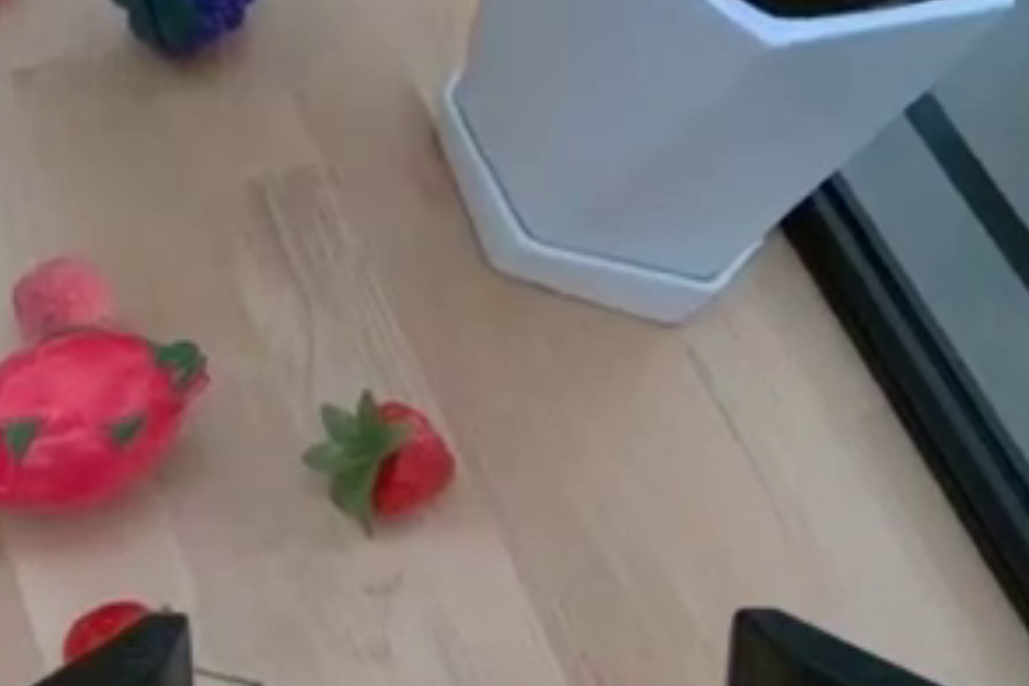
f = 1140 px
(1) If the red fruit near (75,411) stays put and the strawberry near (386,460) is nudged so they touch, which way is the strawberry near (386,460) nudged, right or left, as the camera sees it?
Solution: left
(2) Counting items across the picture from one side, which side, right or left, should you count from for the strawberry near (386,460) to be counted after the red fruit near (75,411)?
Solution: left
